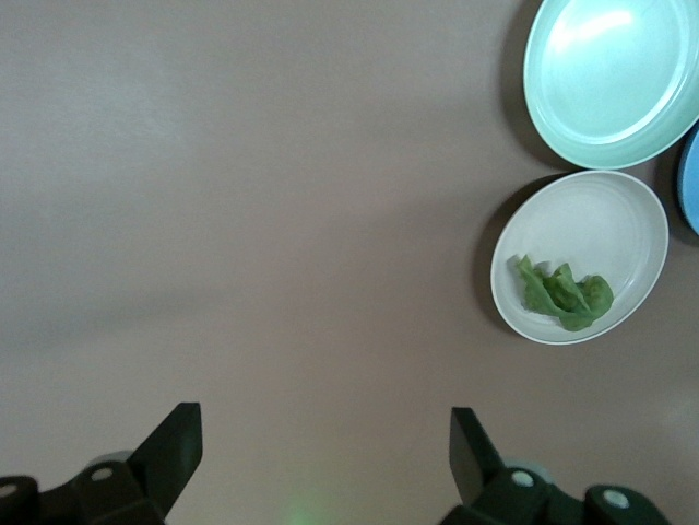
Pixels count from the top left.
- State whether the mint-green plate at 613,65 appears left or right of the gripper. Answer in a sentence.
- Compared with the jaws, the mint-green plate at 613,65 is off to the right.
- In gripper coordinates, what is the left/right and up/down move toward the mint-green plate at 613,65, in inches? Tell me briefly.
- Go 10.1 in to the right and 9.1 in up.
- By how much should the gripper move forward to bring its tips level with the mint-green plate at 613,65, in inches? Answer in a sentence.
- The along-axis distance from the fingertips to the mint-green plate at 613,65 works out to 10.0 in.
